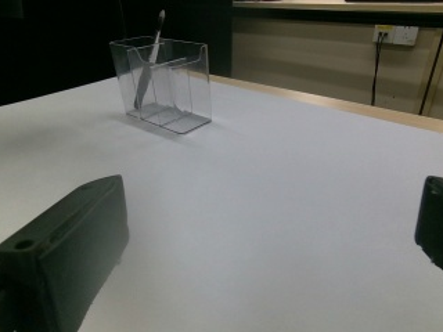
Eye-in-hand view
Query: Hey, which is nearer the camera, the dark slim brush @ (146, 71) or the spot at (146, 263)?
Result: the spot at (146, 263)
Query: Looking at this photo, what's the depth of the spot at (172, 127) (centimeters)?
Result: 39 cm
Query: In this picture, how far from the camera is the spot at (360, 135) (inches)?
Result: 14 in
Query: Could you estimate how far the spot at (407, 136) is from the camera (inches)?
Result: 14 in
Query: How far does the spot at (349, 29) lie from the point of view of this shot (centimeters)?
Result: 133 cm
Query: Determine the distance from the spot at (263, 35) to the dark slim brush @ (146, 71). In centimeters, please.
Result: 139 cm
